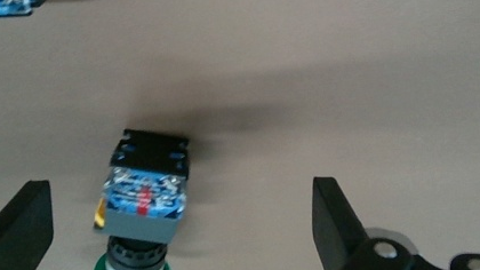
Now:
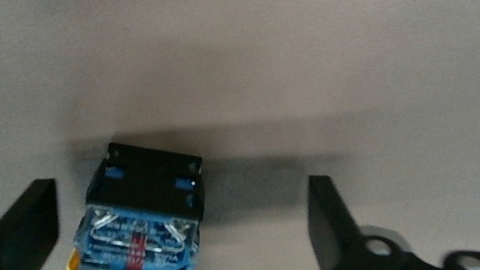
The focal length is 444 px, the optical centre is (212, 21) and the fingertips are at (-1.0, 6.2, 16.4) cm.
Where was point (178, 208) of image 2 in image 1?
[172, 169]
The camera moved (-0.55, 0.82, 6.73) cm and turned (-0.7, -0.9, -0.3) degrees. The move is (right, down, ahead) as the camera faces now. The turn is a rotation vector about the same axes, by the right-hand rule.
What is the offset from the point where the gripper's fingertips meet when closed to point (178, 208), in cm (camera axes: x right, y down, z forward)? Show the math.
In image 1: (172, 169)
Lens distortion: small
Without the rotation = (172, 169) rotated by (0.7, 0.9, 0.3) degrees = (178, 163)
Parallax in y = 163 − 208 = -45 px
Pixels from centre = 163 − 21 = 142 px
Depth = (focal length × move down − pixels from centre × move ahead) ÷ parallax = (444 × 0.82 − 142 × 6.73) ÷ (-45) = (364.08 − 955.66) ÷ (-45) = -591.58 ÷ (-45) = 13.1 cm
Right of the camera = (x − centre x) × depth ÷ focal length = (178 − 212) × 13.1 ÷ 444 = -1.0 cm
Down from the camera = (y − centre y) × depth ÷ focal length = (208 − 21) × 13.1 ÷ 444 = 5.5 cm
From the fingertips = (right, down, depth) − fingertips = (-1.0, 5.5, 13.1) − (-1.0, 6.2, 16.4) = (0.0, -0.7, -3.3) cm
Between the fingers? maybe
